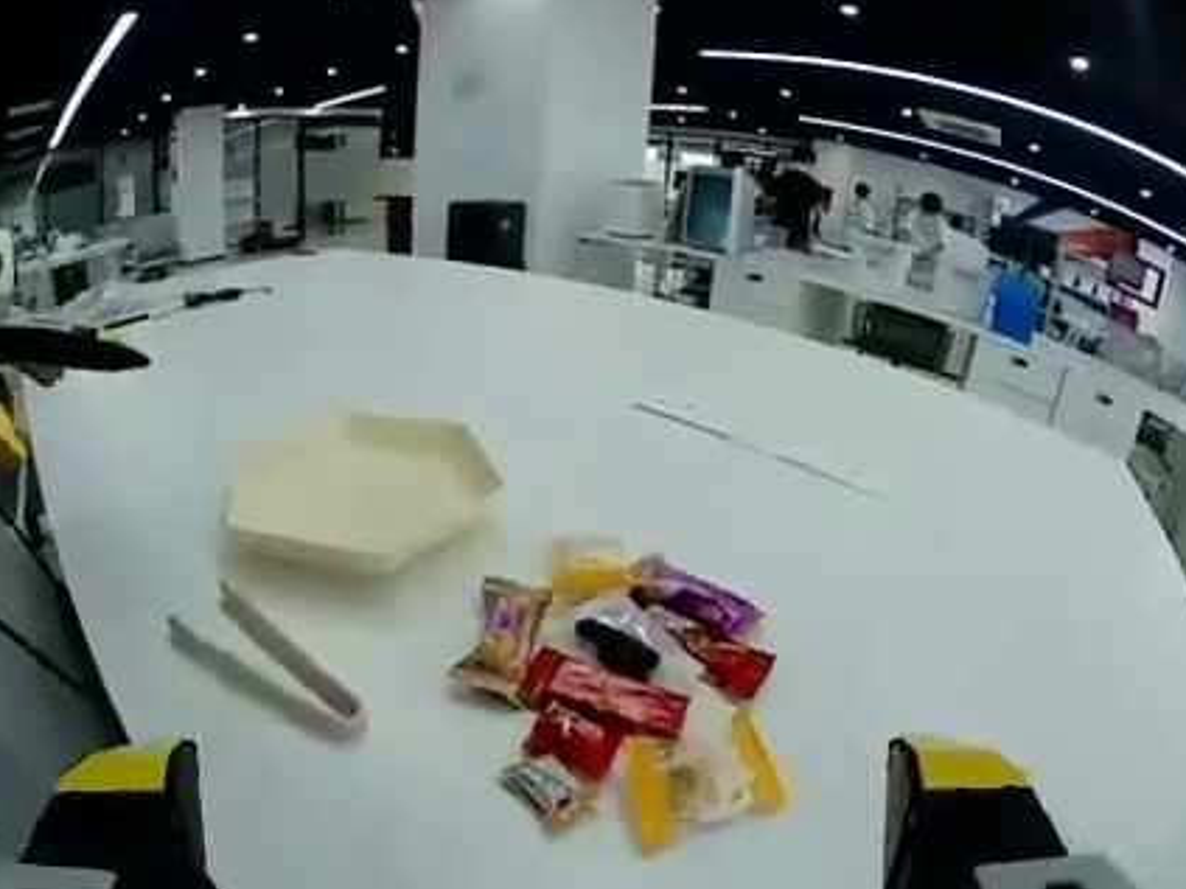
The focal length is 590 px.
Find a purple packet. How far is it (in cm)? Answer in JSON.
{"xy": [674, 590], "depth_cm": 35.4}
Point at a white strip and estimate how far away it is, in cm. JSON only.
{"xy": [761, 57], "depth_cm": 396.5}
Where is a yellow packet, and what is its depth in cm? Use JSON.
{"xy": [693, 781], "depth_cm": 23.4}
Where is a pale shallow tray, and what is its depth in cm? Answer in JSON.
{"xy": [357, 492], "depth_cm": 45.5}
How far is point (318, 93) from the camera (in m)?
5.190
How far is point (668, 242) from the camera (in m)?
2.650
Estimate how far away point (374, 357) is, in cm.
77.8
